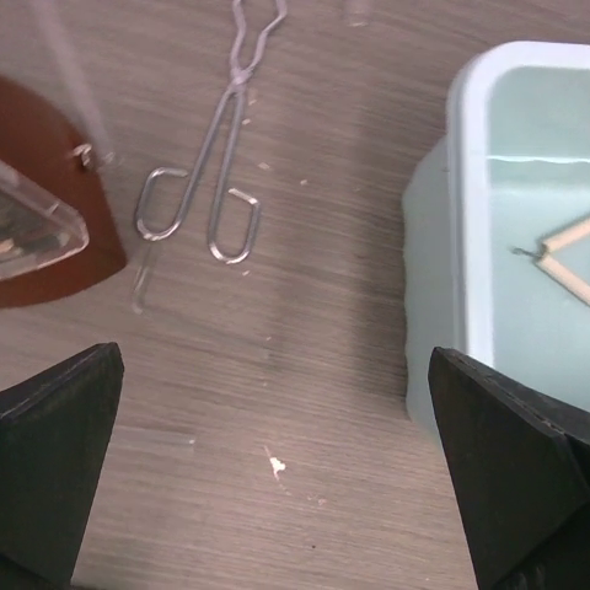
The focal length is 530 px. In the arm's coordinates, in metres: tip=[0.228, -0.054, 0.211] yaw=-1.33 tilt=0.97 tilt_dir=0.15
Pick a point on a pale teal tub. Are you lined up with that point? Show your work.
Pale teal tub: at (588, 125)
Going straight down, the gripper lands at: (236, 352)
Offset right in the image ≈ 0.183 m
Offset up in the image ≈ 0.122 m
Image right, in the arm's axes = (cos(yaw), sin(yaw)) = (cos(-1.33), sin(-1.33)) = (0.238, -0.971)
Image up, in the arm's axes = (-sin(yaw), cos(yaw)) = (0.971, 0.238)
Move = offset right · image right + offset up · image up = 0.183 · (0.238, -0.971) + 0.122 · (0.971, 0.238) = (0.162, -0.149) m
Target = tip + move = (0.228, -0.054) + (0.162, -0.149) = (0.390, -0.203) m
Length of the move = √(0.162² + (-0.149)²) = 0.220 m
Lined up (within 0.02 m)? 0.220 ≥ 0.02, so no
